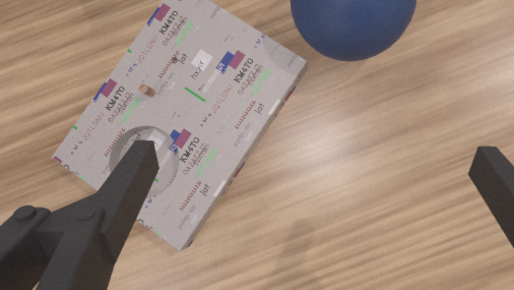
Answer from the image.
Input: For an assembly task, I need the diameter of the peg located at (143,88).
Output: 0.5 centimetres
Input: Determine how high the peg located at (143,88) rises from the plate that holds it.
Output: 1.1 centimetres
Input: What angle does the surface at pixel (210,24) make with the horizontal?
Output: 0 degrees
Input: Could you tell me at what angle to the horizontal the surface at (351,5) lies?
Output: 35 degrees
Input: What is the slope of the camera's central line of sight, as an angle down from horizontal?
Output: 80 degrees
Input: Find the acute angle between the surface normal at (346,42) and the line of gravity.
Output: 65 degrees
